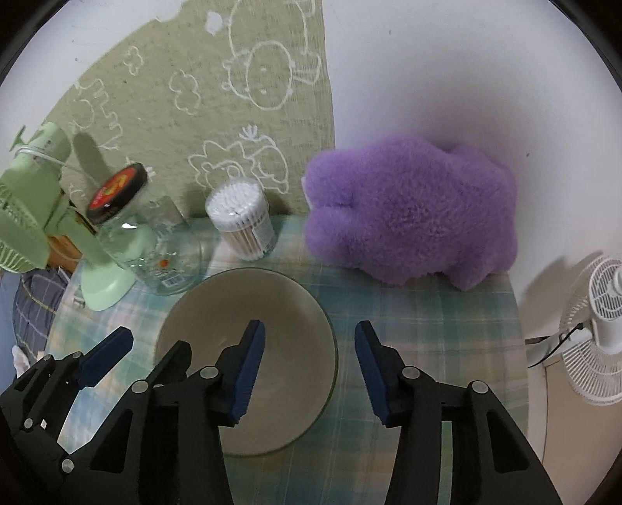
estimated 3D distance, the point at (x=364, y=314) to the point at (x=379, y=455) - 12.8 centimetres
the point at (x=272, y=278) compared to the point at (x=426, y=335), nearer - The point at (x=272, y=278)
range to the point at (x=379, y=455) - 13.9 centimetres
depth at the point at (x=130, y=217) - 16.0 centimetres
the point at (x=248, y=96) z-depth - 18.2 centimetres
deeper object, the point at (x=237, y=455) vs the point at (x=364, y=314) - The point at (x=364, y=314)
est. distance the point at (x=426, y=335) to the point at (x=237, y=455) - 17.8 centimetres
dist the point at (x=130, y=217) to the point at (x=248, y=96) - 15.4 centimetres
